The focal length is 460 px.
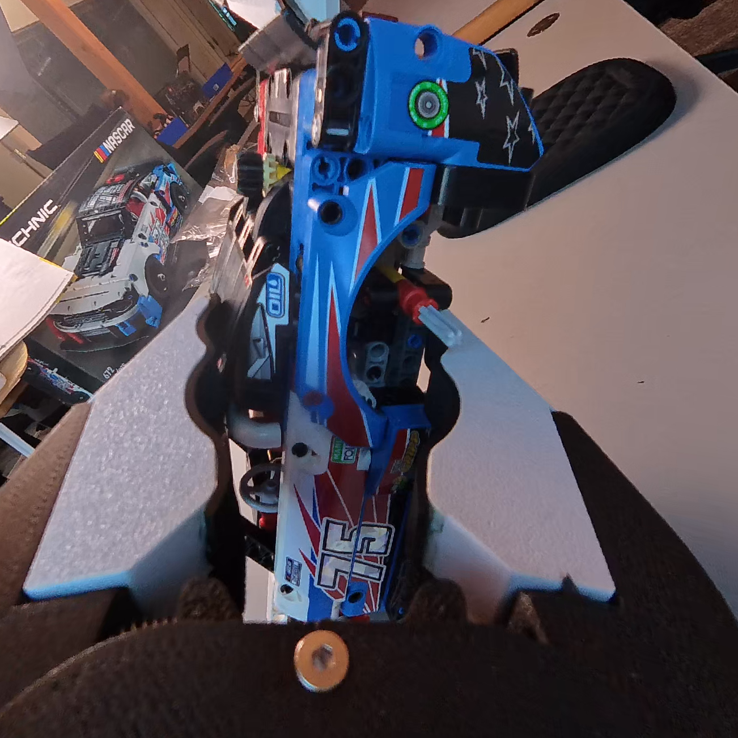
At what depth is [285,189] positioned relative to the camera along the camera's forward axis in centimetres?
11.5

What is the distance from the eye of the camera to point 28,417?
1.908 meters

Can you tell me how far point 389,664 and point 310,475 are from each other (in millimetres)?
69

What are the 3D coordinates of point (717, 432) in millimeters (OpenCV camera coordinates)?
(138, 24, 202)

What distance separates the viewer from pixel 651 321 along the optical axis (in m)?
0.246

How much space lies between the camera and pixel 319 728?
4.7 cm

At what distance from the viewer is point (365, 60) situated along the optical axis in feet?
0.282

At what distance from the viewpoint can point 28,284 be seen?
0.532 metres

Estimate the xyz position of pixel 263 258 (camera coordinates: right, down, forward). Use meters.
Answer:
(-0.028, -0.029, 0.113)

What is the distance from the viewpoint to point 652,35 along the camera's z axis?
390 mm

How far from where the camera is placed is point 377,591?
0.135m

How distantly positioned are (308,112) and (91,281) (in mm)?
656

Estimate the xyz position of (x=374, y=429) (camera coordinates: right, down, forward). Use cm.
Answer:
(0.0, 1.4, 11.4)

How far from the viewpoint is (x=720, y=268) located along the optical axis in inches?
9.52

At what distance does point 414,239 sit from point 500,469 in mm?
64
